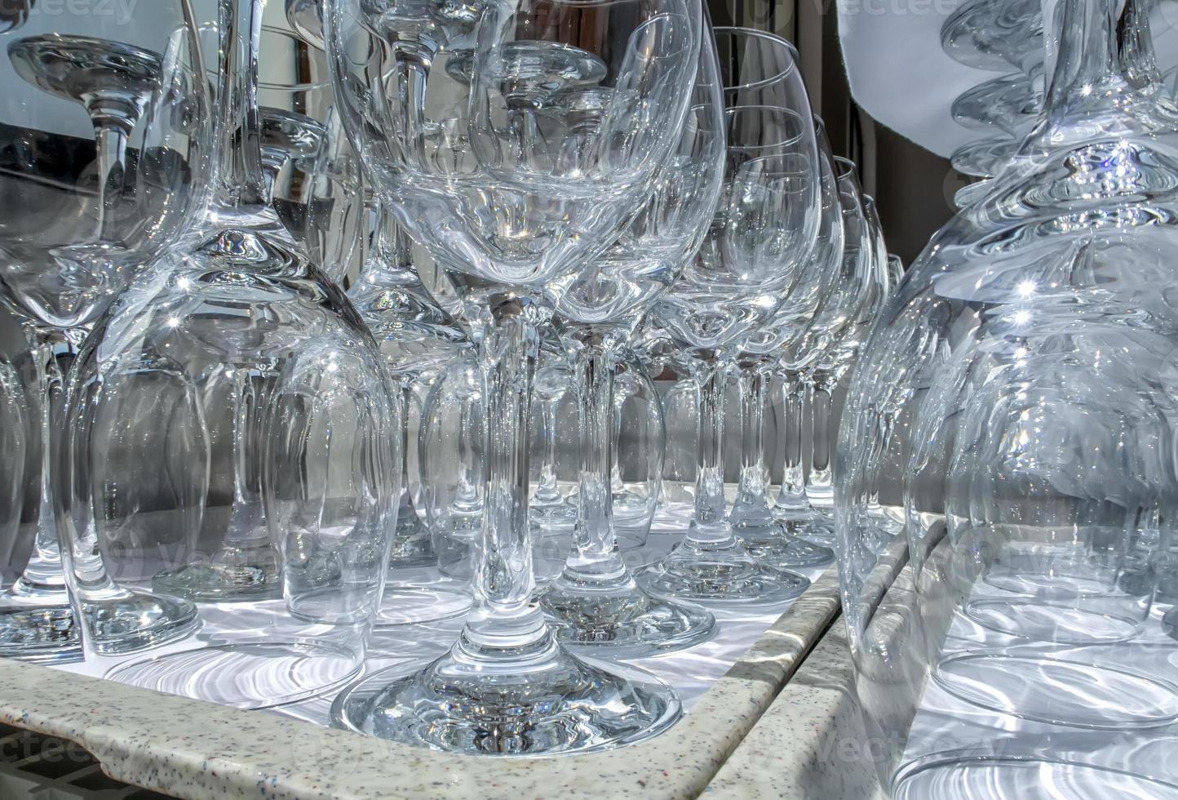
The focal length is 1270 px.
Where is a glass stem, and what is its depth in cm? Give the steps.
Location: (504, 497)
Opposite edges: (501, 656), (511, 303)
Size in the image = sqrt((511 - 501)^2 + (656 - 303)^2) = 353 px
Actual size ≈ 7.3 cm
Distance = focal length * actual size / size in the image = 1270 * 7.3 / 353 = 26.3 cm
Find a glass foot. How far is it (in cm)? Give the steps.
Location: (510, 706)
Opposite edges: (331, 708), (679, 706)
Size in the image = sqrt((679 - 331)^2 + (708 - 706)^2) = 348 px
Actual size ≈ 6.9 cm
Distance = focal length * actual size / size in the image = 1270 * 6.9 / 348 = 25.2 cm
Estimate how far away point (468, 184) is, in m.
0.24
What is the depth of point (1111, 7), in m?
0.23
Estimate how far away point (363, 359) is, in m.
0.29
